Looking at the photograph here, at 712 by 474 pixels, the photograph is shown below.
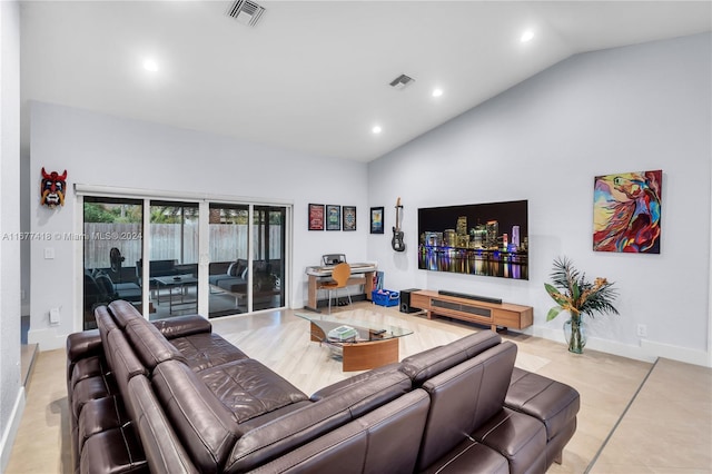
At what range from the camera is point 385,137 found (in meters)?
5.89

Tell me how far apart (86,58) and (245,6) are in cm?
173

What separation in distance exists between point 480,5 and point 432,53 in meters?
0.70

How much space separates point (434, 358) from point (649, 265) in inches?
139

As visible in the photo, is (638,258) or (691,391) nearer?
(691,391)

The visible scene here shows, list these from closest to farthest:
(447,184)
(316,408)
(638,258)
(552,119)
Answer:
(316,408) < (638,258) < (552,119) < (447,184)

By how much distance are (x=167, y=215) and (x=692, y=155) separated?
6.30 meters

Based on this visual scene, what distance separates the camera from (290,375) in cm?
326

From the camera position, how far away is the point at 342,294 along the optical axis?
6.63 m

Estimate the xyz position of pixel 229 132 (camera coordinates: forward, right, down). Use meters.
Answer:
(5.09, -1.93, -1.59)

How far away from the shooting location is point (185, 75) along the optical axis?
142 inches

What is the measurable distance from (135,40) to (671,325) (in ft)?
19.8

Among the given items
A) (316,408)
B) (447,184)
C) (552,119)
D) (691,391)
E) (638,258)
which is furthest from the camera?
(447,184)

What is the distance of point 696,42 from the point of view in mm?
3400

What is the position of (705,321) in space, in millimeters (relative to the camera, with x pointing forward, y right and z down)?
(3336, 3499, 840)

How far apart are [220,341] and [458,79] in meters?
4.17

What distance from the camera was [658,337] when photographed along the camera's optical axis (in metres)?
3.60

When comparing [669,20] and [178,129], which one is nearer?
[669,20]

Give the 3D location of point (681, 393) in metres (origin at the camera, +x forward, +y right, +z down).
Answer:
(2.87, 2.80, 1.34)

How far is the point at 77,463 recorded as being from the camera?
1520 mm

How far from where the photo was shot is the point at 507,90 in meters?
4.80

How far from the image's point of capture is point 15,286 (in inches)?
98.5

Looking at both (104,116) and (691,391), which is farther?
(104,116)
